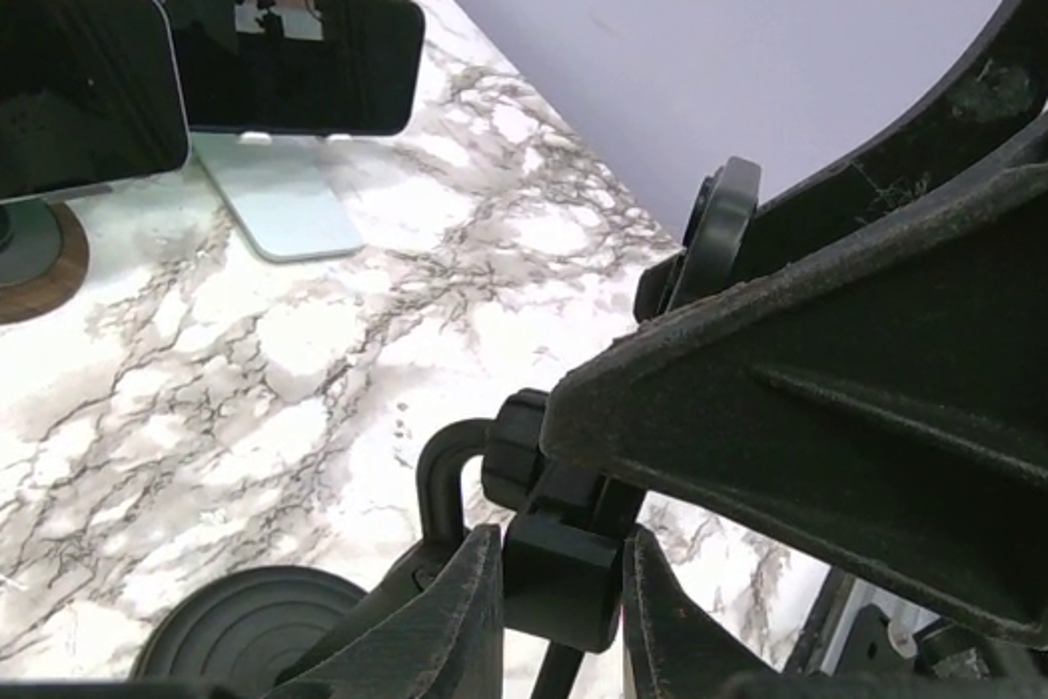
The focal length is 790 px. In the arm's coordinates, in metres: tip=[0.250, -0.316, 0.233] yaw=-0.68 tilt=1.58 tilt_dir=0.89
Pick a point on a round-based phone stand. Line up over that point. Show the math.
Round-based phone stand: pixel (20, 252)
Spot straight below the gripper: (566, 546)
Gap right in the picture ≈ -0.160 m
Gap up in the picture ≈ 0.201 m
Picture right, in the arm's axes = (cos(yaw), sin(yaw)) = (cos(-0.68), sin(-0.68)) = (0.778, -0.629)
Picture up, in the arm's axes = (-sin(yaw), cos(yaw)) = (0.629, 0.778)
Move = gap right × picture right + gap up × picture up = -0.160 × (0.778, -0.629) + 0.201 × (0.629, 0.778) = (0.002, 0.257) m
Target = tip + move = (0.250, -0.316) + (0.002, 0.257) = (0.252, -0.059) m
Distance to move = √(0.002² + 0.257²) = 0.257 m
Already lined up (within 0.02 m)? 0.257 ≥ 0.02, so no
